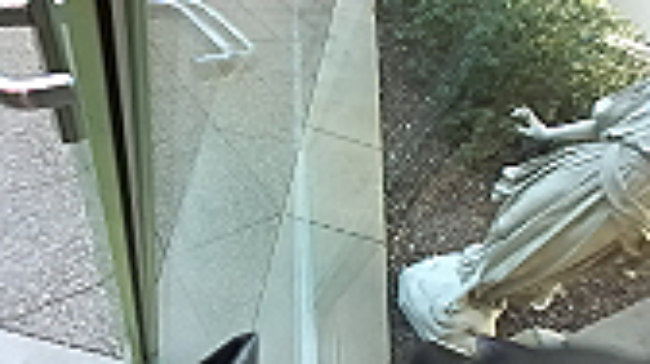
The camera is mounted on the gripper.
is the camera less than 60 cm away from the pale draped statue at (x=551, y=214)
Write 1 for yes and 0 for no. 0
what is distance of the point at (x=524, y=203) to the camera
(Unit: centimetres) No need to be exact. 100 cm
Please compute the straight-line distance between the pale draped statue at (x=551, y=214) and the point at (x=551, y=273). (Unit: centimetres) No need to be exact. 18 cm
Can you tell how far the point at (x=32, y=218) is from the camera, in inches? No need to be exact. 52 in
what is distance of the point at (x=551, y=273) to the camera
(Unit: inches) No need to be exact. 38 in
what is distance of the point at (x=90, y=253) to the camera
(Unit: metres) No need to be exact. 1.28 m
